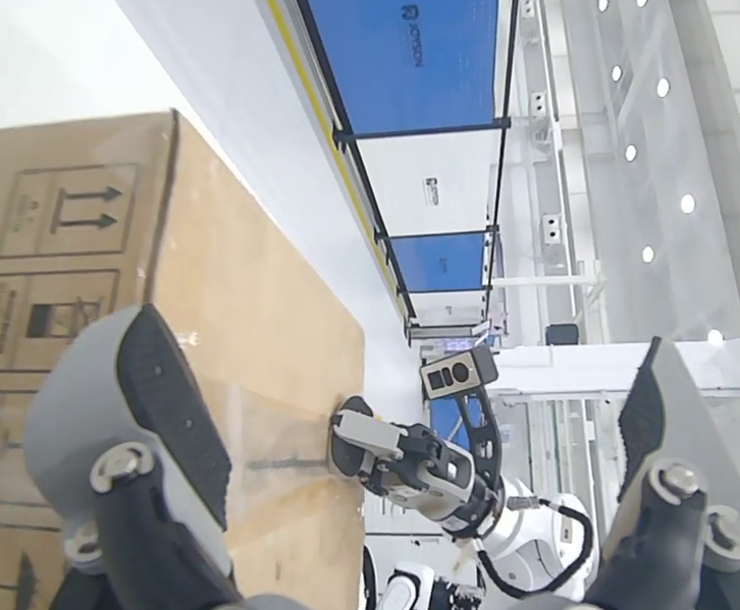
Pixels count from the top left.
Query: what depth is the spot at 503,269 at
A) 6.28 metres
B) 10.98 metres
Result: A)
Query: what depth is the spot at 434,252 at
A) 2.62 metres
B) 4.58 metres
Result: B)
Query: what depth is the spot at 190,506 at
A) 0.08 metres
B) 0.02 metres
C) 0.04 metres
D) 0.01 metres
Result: A)
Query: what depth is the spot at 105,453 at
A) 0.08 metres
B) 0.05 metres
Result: A)
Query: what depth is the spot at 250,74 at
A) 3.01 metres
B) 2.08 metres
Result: B)
